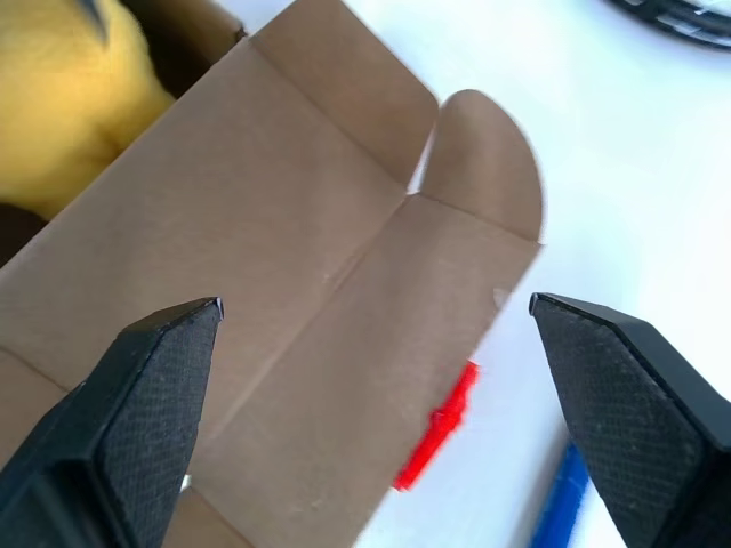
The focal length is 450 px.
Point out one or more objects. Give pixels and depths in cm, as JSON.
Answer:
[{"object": "red tape", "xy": [440, 428], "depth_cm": 18.9}]

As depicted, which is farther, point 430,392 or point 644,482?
point 430,392

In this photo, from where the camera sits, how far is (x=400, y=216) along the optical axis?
0.723ft

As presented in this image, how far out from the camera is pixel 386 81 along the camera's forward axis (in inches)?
8.05

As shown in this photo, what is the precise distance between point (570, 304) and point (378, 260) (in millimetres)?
128

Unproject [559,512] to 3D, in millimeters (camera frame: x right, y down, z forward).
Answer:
(86, 104, 195)

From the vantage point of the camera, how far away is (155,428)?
0.069 meters

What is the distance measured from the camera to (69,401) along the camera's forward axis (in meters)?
0.062

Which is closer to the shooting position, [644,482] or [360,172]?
[644,482]

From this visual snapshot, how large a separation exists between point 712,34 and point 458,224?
22.0cm

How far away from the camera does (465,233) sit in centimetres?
21.3

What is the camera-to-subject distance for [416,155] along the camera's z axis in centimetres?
22.2

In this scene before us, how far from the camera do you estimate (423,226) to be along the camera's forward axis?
216 mm

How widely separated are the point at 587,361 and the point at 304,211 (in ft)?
0.476

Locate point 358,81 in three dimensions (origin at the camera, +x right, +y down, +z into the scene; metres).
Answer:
(-0.001, -0.087, 0.203)

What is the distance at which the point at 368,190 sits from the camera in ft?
0.720

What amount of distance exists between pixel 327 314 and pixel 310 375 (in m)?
0.027
